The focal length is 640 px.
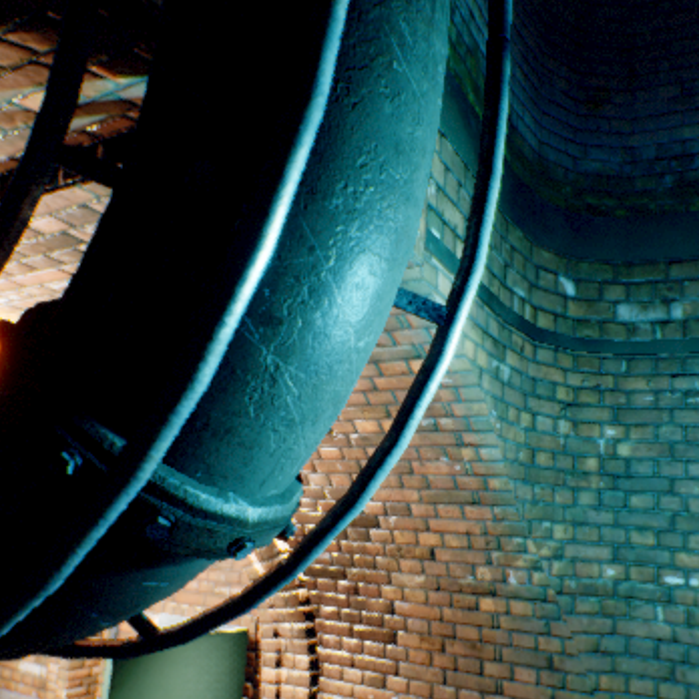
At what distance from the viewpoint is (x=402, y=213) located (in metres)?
1.00

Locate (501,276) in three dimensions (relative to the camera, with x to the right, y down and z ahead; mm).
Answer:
(750, -343, 3145)

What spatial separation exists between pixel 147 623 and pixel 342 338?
31.3 inches

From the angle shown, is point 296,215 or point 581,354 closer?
point 296,215

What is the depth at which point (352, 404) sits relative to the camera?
323 centimetres

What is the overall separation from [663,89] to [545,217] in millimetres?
1128

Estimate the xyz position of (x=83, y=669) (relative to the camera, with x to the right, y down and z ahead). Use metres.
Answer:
(-2.11, 2.58, 5.06)

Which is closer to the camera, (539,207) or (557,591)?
(557,591)

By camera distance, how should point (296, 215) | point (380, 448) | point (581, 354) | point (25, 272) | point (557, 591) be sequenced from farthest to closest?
1. point (581, 354)
2. point (557, 591)
3. point (25, 272)
4. point (380, 448)
5. point (296, 215)

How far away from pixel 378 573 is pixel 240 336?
312 cm

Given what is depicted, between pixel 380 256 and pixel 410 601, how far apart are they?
309cm

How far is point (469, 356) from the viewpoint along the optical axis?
2740mm

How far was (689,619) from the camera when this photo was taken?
297cm

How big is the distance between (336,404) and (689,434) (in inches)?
113

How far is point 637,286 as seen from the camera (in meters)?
3.56

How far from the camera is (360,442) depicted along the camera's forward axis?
3382mm

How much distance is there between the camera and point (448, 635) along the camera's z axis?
347cm

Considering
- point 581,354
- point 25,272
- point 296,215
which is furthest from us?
point 581,354

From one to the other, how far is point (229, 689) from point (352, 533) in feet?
5.35

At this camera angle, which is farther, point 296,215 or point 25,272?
point 25,272

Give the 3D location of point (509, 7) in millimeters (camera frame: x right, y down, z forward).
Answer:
(310, -643, 1281)

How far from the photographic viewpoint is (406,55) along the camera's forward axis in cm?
99

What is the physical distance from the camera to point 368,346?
1.04 meters
